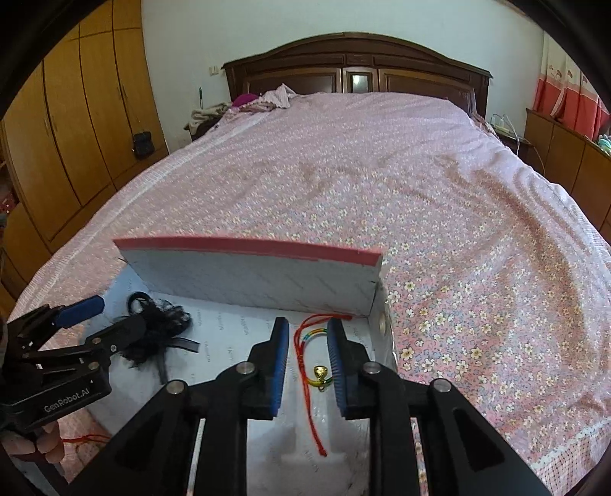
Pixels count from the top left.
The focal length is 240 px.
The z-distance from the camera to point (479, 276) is 20.8cm.
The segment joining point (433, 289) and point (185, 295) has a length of 26.4cm.
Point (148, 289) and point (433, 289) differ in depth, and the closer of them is point (433, 289).
